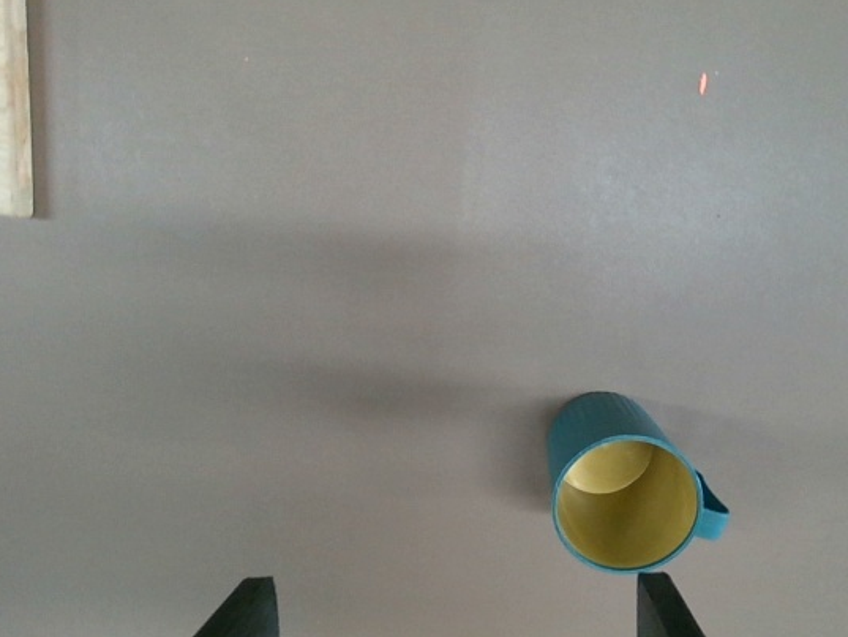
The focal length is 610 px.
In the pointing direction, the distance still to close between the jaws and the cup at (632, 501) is 0.239m.
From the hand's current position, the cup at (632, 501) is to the right.
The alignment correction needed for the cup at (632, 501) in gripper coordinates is 0.103m right and 0.061m down.
